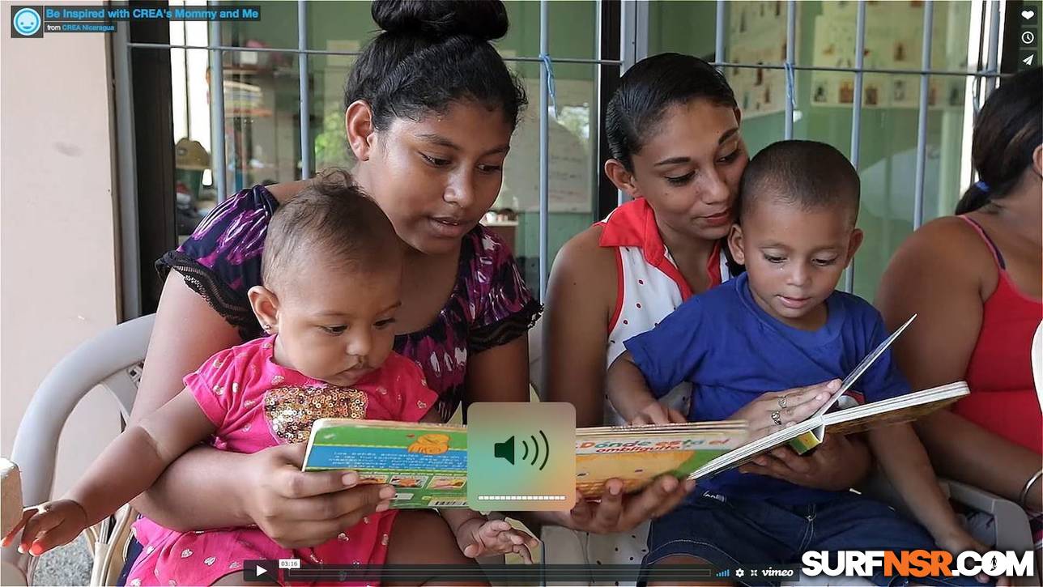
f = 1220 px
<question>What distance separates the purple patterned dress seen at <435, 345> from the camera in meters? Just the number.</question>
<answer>1.36</answer>
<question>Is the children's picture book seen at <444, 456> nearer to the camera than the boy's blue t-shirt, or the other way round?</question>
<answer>children's picture book</answer>
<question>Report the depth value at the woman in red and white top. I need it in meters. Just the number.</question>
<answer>1.51</answer>
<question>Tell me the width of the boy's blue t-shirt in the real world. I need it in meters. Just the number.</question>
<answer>0.30</answer>
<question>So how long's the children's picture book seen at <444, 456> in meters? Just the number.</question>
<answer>0.40</answer>
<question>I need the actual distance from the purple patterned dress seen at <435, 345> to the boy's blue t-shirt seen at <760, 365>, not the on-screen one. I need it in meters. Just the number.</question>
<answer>0.37</answer>
